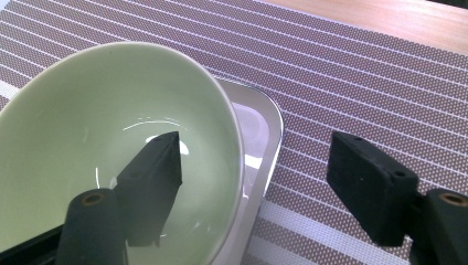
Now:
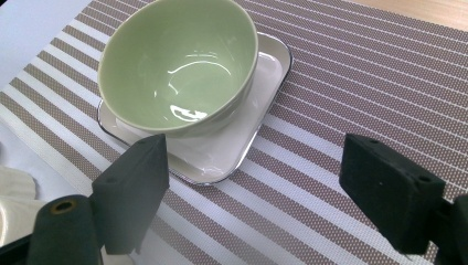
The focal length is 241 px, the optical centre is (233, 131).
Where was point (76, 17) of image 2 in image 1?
out of view
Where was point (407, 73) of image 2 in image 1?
[426, 122]
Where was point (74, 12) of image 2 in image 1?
out of view
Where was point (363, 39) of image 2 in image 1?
[365, 75]
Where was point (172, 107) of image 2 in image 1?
hidden
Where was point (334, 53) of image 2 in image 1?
[332, 98]
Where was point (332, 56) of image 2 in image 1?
[330, 103]
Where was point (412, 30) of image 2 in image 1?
[421, 60]
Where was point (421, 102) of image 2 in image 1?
[449, 162]
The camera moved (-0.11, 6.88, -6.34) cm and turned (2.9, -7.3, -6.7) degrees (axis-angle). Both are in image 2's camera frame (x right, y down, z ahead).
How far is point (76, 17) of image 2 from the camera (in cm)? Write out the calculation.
Same point in image 1: out of view, so can't triangulate
Depth by eye ≈ 31.2 cm
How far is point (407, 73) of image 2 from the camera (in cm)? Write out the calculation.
Same point in image 1: (426, 122)
Lens distortion: small
Without the rotation = (426, 122) rotated by (-2.9, 7.3, 6.7) degrees = (482, 161)
Shift in y = 161 - 73 = 88 px
Pixels from centre = 161 - 131 = 30 px
Depth = (focal length × move down - pixels from centre × move ahead) / shift = (241 × 6.88 - 30 × (-6.34)) / 88 = (1658.08 - (-190.2)) / 88 = 1848.28 / 88 = 21.0 cm
